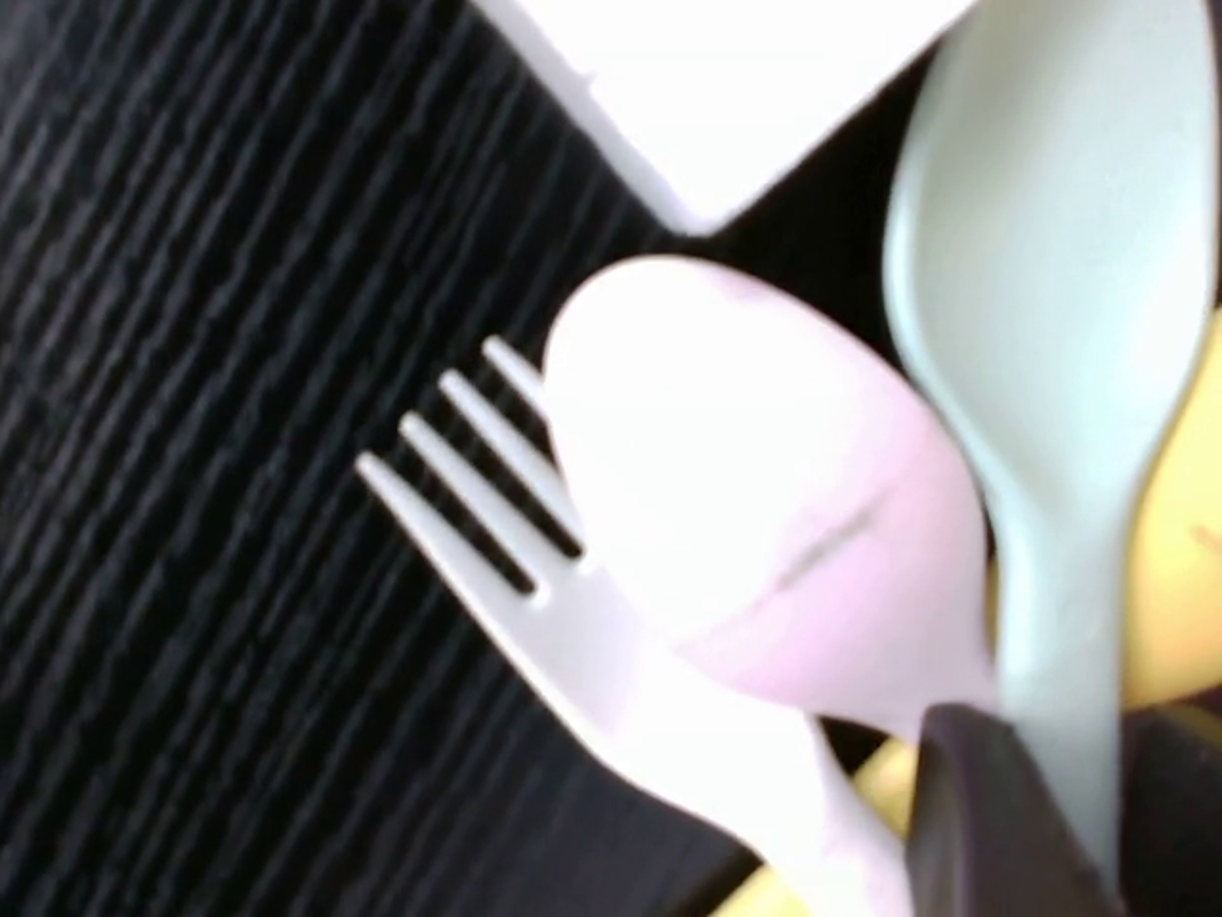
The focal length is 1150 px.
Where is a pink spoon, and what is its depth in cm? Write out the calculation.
Location: (778, 505)
Edges: (641, 610), (915, 397)
Size in pixels = √((915 - 641)² + (610 - 397)²) = 347 px
Actual size ≈ 3.4 cm
Distance = focal length × actual size / size in pixels = 1150 × 3.4 / 347 = 11.3 cm
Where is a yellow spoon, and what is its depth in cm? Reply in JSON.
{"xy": [1173, 660], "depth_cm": 11.7}
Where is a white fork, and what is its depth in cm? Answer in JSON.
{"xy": [722, 755], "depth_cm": 12.5}
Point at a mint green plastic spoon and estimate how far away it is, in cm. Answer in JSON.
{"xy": [1051, 262], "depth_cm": 11.9}
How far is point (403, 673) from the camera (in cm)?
13.3
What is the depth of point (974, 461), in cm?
11.7
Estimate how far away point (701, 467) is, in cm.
11.2
